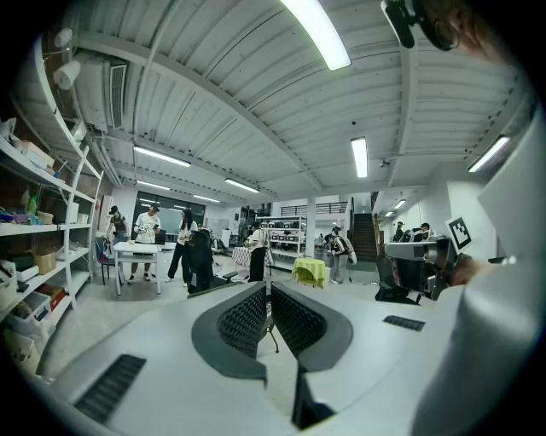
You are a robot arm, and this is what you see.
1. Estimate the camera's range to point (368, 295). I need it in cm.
202.1 centimetres
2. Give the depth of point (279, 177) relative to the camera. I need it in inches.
137.2 inches
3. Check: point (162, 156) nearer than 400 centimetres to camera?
yes
